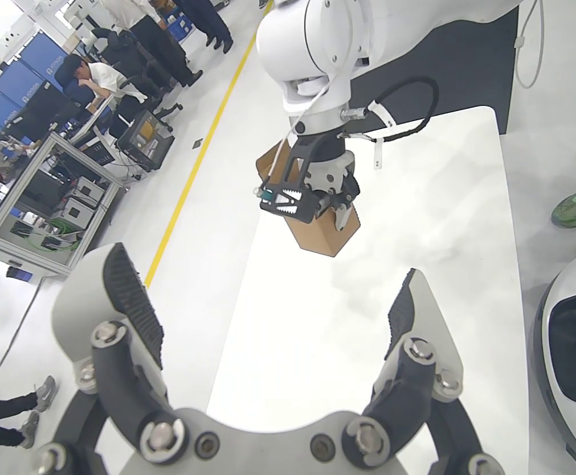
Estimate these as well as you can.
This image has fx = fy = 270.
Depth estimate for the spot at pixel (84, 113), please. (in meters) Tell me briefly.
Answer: 2.65m or so.
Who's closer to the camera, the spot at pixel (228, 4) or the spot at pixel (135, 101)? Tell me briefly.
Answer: The spot at pixel (135, 101), it seems.
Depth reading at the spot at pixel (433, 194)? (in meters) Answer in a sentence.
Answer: Its depth is about 0.62m.
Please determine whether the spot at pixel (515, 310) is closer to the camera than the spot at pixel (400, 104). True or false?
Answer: true
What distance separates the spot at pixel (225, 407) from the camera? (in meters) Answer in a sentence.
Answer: Its depth is about 0.59m.
